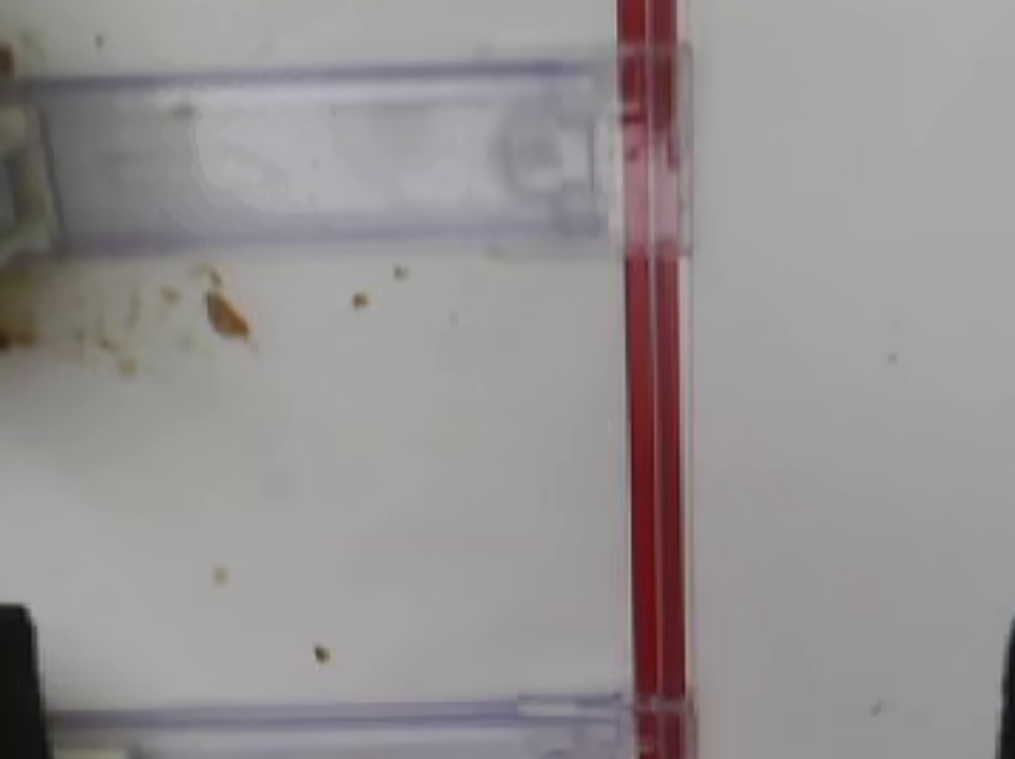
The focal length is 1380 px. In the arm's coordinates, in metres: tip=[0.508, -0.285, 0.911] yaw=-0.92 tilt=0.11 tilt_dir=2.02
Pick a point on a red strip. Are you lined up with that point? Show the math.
Red strip: pixel (661, 723)
Where the gripper would land: (603, 242)
Gap right in the image ≈ 0.015 m
Gap up in the image ≈ -0.104 m
Image right, in the arm's axes = (cos(yaw), sin(yaw)) = (cos(-0.92), sin(-0.92)) = (0.606, -0.796)
Image up, in the arm's axes = (-sin(yaw), cos(yaw)) = (0.796, 0.606)
Move = gap right * image right + gap up * image up = 0.015 * (0.606, -0.796) + (-0.104) * (0.796, 0.606) = (-0.074, -0.075) m
Target = tip + move = (0.508, -0.285) + (-0.074, -0.075) = (0.434, -0.360) m
Length of the move = sqrt((-0.074)^2 + (-0.075)^2) = 0.105 m
Lined up (within 0.02 m)? 0.105 >= 0.02, so no
